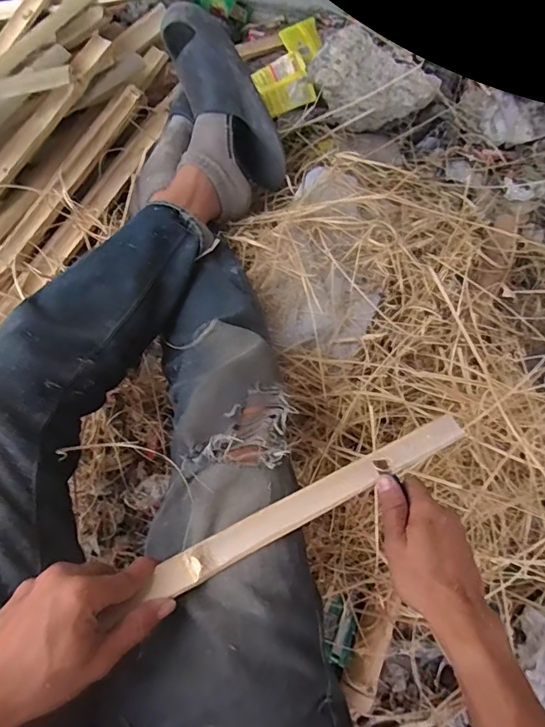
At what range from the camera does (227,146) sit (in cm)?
70.8

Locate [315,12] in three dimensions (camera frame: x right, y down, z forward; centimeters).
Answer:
(8.7, -70.9, 96.7)

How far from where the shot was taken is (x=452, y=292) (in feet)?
2.330

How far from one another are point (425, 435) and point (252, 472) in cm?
19.2

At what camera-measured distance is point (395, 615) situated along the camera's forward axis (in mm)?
607

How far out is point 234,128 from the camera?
2.441 ft

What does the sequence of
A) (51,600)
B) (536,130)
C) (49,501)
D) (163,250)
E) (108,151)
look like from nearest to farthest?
(51,600)
(49,501)
(163,250)
(108,151)
(536,130)

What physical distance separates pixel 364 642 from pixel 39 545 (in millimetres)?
409

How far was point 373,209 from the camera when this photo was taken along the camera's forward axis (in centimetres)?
76.5

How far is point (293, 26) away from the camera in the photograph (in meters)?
0.967

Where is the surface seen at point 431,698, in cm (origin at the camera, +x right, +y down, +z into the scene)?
(20.5, 43.2, 62.0)

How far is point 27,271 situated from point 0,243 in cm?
5.4

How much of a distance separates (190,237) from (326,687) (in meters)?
0.524

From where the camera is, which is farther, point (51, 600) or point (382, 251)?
point (382, 251)

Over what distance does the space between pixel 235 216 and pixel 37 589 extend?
578 millimetres

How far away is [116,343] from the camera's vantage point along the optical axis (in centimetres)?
52.1

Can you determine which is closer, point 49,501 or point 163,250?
point 49,501

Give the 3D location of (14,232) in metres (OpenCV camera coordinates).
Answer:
(-0.388, -0.198, 0.721)

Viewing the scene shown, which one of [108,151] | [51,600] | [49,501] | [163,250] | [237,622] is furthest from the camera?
[108,151]

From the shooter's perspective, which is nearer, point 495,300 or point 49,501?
point 49,501

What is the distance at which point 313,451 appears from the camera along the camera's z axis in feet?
2.207

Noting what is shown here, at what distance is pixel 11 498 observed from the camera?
0.413m

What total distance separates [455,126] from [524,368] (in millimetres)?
568
